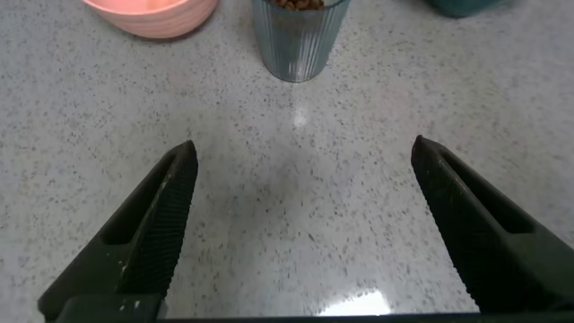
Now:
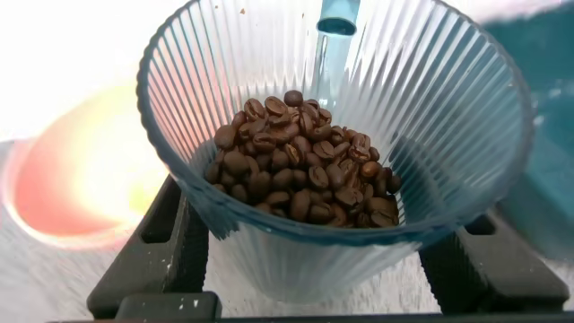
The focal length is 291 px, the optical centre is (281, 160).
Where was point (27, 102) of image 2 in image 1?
out of view
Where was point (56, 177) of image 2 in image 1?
out of view
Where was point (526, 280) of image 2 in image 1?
on the gripper
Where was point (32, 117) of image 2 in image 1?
out of view
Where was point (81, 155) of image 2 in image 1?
out of view
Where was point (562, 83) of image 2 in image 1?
out of view
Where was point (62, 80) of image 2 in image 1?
out of view
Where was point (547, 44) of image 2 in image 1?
out of view
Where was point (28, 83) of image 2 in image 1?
out of view
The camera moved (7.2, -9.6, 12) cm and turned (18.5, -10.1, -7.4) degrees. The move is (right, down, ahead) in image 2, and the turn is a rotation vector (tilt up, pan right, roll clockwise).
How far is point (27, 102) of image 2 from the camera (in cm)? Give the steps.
In image 1: out of view, so can't triangulate
Estimated depth ≈ 29.4 cm
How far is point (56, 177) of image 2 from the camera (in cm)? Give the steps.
In image 1: out of view, so can't triangulate
Estimated depth ≈ 22.8 cm
